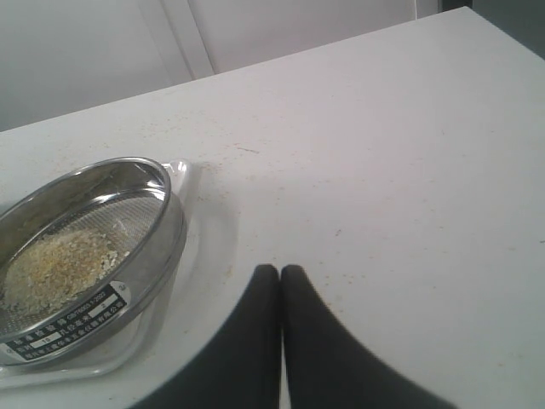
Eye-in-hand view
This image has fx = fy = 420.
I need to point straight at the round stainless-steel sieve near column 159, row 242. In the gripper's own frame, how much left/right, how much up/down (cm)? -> Left by 8.3 cm / down by 8.1 cm
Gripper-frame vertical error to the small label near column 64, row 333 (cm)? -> Down by 11.4 cm
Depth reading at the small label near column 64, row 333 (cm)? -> Roughly 27.6 cm
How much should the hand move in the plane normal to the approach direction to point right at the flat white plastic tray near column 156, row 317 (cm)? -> Left by 8.4 cm / down by 12.9 cm
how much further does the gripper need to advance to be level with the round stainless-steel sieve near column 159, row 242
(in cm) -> Roughly 18.8 cm
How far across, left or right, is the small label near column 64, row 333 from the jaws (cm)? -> Left by 13.3 cm
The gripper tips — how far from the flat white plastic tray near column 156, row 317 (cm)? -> Roughly 22.2 cm
